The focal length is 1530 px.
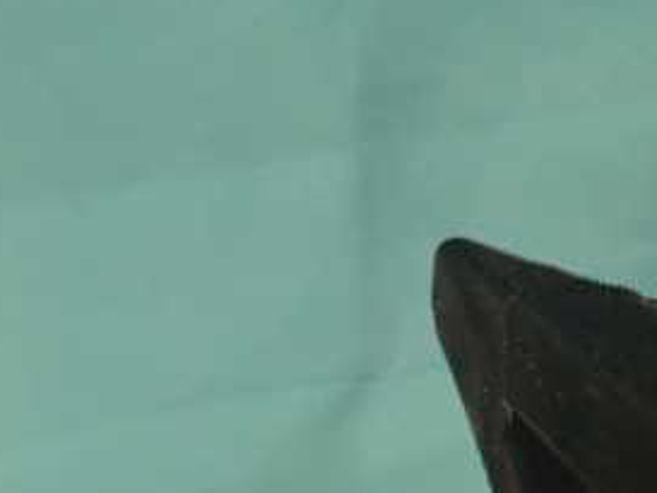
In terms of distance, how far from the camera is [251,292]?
0.45 metres

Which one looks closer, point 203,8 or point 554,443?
point 554,443

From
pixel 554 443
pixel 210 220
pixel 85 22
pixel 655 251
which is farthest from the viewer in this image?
pixel 655 251

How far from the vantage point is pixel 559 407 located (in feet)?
0.43

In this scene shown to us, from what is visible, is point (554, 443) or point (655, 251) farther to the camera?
point (655, 251)

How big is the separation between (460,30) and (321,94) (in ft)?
0.14

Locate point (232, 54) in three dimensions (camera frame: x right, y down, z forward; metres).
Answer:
(-0.026, -0.052, 0.416)

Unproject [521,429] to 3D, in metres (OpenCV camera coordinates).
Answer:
(0.018, 0.017, 0.145)

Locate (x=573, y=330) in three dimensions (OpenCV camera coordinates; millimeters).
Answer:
(20, 7, 129)

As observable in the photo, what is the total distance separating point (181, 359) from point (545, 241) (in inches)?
4.57

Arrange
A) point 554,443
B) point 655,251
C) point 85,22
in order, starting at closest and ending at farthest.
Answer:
point 554,443 → point 85,22 → point 655,251

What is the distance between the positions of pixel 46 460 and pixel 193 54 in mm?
133

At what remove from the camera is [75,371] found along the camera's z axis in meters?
0.44

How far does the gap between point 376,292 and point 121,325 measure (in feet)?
0.26

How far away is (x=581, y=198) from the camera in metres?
0.47

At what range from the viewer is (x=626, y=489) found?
0.387 feet

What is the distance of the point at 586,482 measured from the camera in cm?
12.6

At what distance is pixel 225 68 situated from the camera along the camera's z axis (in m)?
0.42

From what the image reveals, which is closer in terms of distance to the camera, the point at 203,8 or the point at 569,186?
the point at 203,8

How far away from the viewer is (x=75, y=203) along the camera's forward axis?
42.1 centimetres

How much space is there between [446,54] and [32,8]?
0.389 feet

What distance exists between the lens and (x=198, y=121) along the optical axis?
42.1 centimetres

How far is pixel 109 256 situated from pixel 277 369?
68 millimetres
